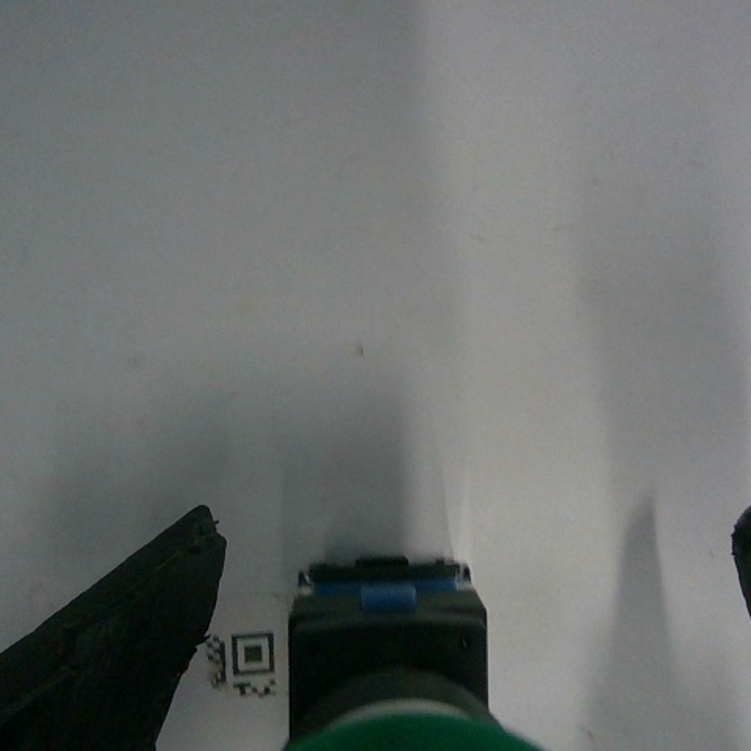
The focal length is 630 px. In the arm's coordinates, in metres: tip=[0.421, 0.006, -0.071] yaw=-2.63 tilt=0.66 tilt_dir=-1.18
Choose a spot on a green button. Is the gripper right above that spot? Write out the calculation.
Green button: pixel (388, 659)
Where the gripper would land: (457, 518)
Offset right in the image ≈ -0.014 m
Offset up in the image ≈ -0.019 m
Image right, in the arm's axes = (cos(yaw), sin(yaw)) = (cos(-2.63), sin(-2.63)) = (-0.872, -0.490)
Image up, in the arm's axes = (-sin(yaw), cos(yaw)) = (0.490, -0.872)
Move = offset right * image right + offset up * image up = -0.014 * (-0.872, -0.490) + (-0.019) * (0.490, -0.872) = (0.003, 0.023) m
Goal = tip + move = (0.421, 0.006) + (0.003, 0.023) = (0.424, 0.029) m
Distance to move = sqrt(0.003^2 + 0.023^2) = 0.023 m
Lined up (within 0.02 m)? 0.023 >= 0.02, so no
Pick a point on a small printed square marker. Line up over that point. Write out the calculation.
Small printed square marker: pixel (249, 659)
Where the gripper would land: (457, 518)
Offset right in the image ≈ -0.039 m
Offset up in the image ≈ -0.026 m
Image right, in the arm's axes = (cos(yaw), sin(yaw)) = (cos(-2.63), sin(-2.63)) = (-0.872, -0.490)
Image up, in the arm's axes = (-sin(yaw), cos(yaw)) = (0.490, -0.872)
Move = offset right * image right + offset up * image up = -0.039 * (-0.872, -0.490) + (-0.026) * (0.490, -0.872) = (0.021, 0.042) m
Goal = tip + move = (0.421, 0.006) + (0.021, 0.042) = (0.442, 0.048) m
Distance to move = sqrt(0.021^2 + 0.042^2) = 0.047 m
Lined up to begin with (within 0.02 m)? 0.047 >= 0.02, so no
